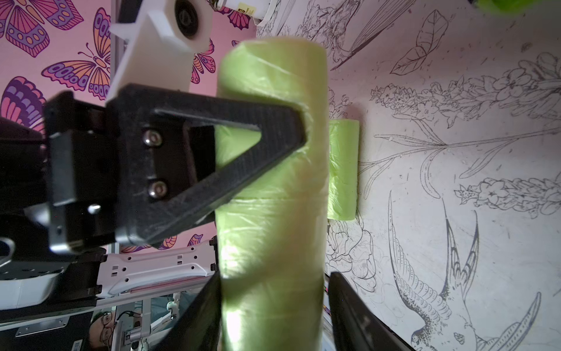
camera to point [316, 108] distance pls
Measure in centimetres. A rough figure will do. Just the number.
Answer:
8
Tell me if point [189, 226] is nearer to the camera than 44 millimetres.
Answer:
no
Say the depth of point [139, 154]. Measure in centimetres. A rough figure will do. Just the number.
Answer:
9
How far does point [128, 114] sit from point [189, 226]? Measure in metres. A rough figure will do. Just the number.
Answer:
0.05
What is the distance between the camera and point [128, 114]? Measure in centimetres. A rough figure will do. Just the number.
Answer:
9
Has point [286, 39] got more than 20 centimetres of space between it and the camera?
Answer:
no
